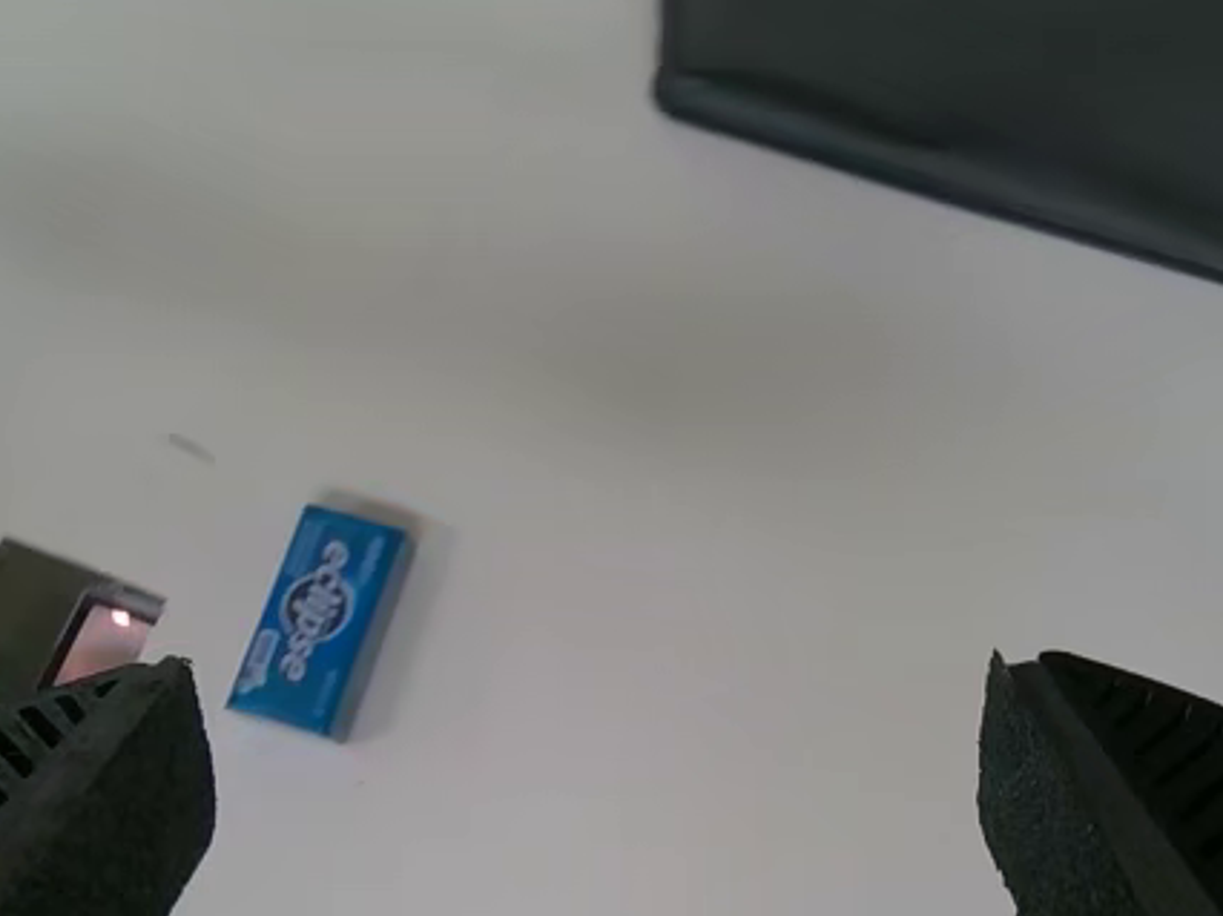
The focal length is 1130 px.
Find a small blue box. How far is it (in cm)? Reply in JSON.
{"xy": [340, 572], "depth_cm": 38.9}
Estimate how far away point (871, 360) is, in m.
0.432
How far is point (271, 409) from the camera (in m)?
0.427
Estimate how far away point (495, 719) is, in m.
0.397
